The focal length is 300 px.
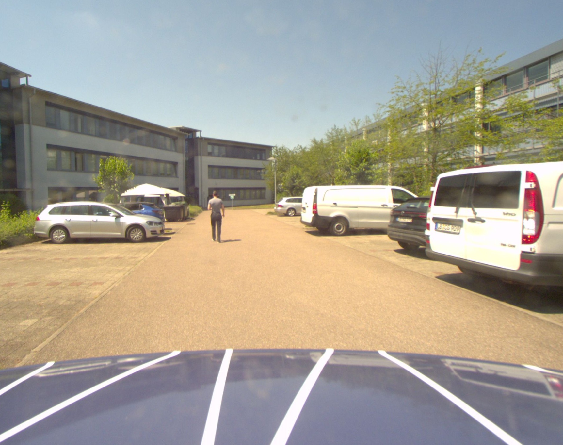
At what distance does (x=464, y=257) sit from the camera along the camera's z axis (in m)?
4.90

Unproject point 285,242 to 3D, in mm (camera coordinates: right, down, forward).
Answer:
(50, 702, 10749)

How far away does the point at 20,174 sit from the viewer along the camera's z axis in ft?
58.3

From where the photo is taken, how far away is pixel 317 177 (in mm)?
38690

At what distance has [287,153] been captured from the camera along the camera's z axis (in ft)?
129

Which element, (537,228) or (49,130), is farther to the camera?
(49,130)

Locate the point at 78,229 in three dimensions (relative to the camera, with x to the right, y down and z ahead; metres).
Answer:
(-7.01, 0.27, 9.24)

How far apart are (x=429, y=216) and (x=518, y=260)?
156 cm

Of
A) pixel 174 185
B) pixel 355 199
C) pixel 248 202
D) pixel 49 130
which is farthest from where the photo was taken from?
pixel 248 202

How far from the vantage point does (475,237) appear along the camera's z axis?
186 inches

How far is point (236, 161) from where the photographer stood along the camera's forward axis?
44.7 m

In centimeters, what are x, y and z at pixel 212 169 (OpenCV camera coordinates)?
(-1024, -775, 4165)

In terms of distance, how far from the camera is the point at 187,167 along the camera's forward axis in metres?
38.7

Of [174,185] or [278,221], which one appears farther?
[174,185]

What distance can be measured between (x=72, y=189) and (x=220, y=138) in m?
23.5

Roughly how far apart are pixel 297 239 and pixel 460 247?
6789 mm

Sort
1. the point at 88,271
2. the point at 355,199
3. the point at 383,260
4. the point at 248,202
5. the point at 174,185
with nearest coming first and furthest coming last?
the point at 88,271 → the point at 383,260 → the point at 355,199 → the point at 174,185 → the point at 248,202

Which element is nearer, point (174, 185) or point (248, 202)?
point (174, 185)

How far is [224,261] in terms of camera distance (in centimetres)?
762

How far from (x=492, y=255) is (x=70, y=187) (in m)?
25.9

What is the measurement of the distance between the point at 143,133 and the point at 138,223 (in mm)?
23737

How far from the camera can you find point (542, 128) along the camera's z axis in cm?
1159

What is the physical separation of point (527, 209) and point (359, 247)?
232 inches
